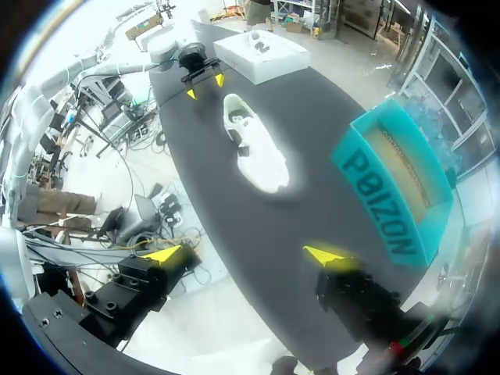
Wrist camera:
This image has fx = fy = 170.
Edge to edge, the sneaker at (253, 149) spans 9 centimeters.
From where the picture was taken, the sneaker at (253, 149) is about 37 centimeters away.
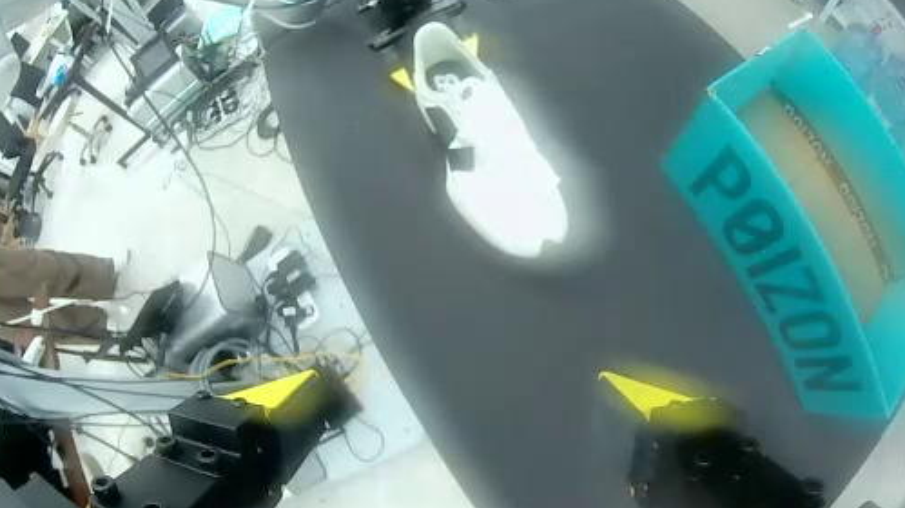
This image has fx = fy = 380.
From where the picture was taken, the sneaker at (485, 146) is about 37 centimeters away.
